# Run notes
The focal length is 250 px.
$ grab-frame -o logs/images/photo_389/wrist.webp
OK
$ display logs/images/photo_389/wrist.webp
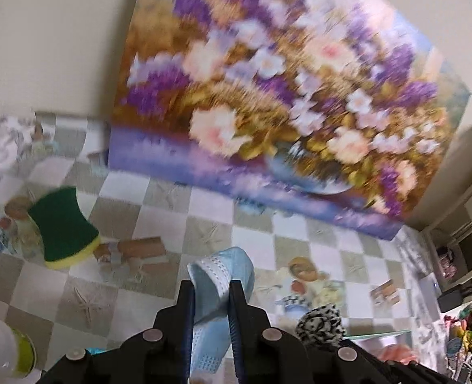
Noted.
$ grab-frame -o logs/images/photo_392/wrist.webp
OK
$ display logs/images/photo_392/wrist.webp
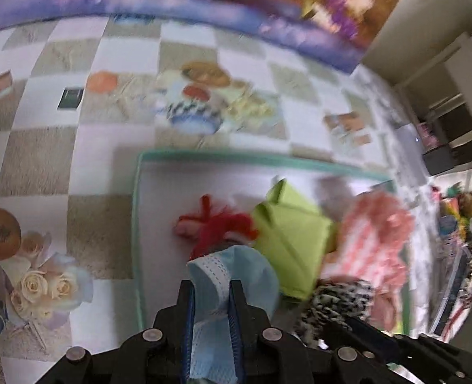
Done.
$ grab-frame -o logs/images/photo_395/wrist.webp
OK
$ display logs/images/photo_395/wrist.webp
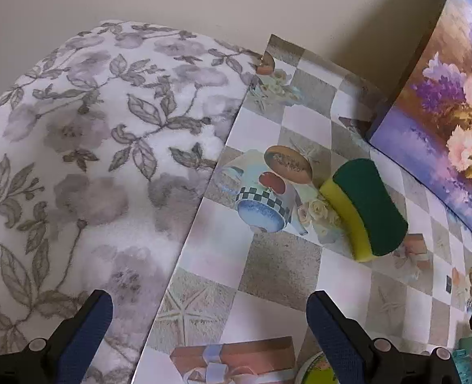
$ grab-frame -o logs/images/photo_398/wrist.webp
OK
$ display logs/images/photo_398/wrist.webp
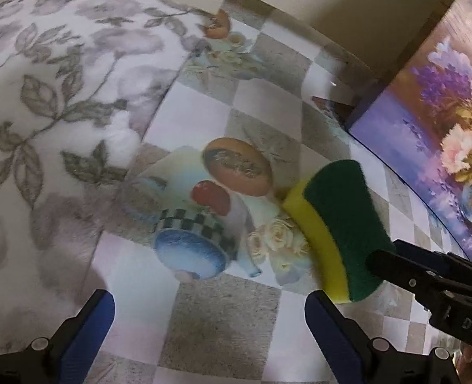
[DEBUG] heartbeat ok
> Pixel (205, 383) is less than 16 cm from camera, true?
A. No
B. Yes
B
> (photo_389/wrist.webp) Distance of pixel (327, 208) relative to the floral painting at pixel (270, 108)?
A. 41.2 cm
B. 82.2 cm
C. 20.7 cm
C
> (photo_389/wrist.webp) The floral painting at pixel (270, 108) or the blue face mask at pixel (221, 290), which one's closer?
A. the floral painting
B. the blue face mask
B
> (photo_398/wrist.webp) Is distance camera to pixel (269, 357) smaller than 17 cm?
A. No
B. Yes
B
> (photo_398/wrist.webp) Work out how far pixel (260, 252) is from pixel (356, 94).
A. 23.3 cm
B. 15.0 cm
A
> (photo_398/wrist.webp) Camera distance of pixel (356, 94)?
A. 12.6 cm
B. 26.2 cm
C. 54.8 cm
B
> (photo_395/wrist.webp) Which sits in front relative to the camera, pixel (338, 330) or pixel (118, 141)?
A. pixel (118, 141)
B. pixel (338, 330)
B
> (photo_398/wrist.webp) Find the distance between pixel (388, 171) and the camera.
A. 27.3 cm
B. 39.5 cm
A
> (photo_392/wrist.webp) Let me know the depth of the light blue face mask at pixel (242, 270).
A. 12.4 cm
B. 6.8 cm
A
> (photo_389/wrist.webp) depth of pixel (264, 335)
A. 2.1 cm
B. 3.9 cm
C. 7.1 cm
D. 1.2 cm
C
